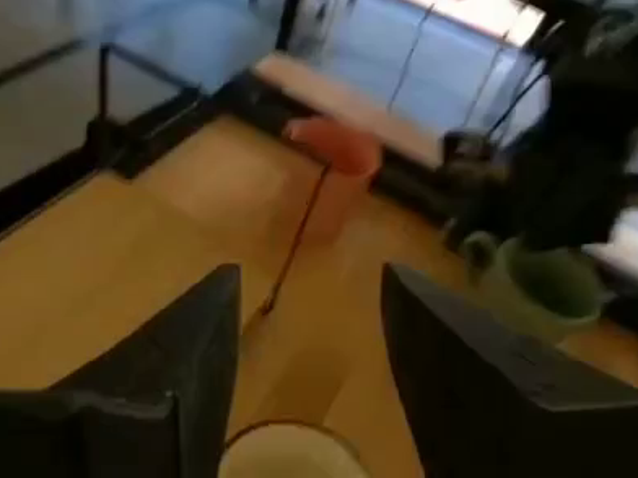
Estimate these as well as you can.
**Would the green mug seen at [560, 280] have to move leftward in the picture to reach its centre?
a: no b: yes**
b

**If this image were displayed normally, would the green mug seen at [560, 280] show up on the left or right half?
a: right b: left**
a

